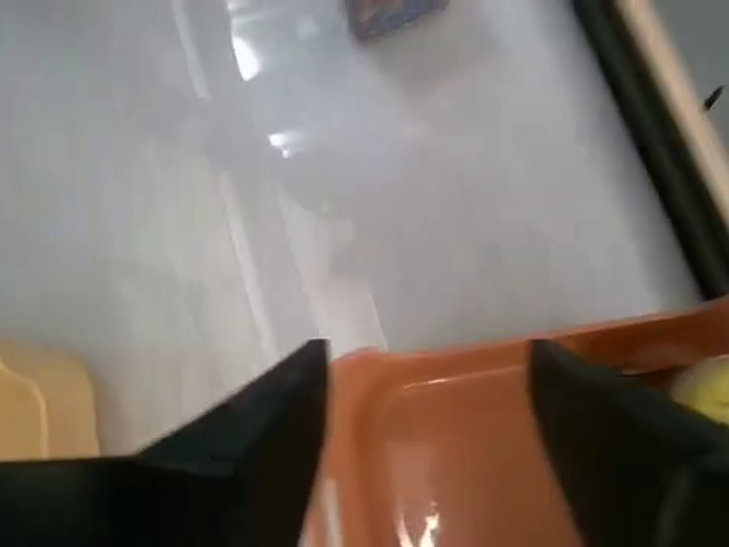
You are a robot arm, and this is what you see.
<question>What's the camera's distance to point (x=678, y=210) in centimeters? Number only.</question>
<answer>25.2</answer>
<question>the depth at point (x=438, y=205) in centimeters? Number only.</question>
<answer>28.0</answer>
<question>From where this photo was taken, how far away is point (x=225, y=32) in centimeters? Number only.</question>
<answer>32.8</answer>
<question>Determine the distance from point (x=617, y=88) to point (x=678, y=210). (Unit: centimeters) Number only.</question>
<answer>7.7</answer>
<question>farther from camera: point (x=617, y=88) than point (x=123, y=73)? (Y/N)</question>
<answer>N</answer>
